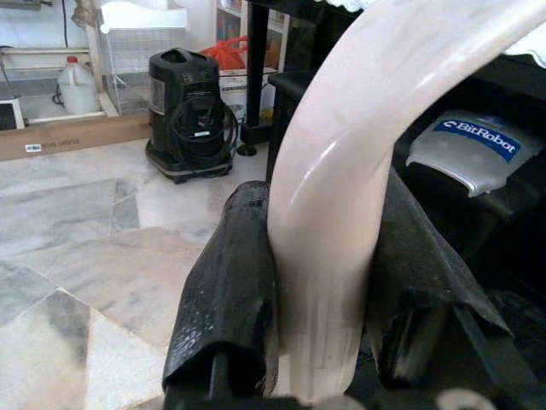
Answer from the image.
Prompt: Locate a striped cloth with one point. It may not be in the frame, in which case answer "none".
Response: none

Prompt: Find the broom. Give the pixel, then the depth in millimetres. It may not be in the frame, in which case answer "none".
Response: none

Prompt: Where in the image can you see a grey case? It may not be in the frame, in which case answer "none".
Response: (466, 154)

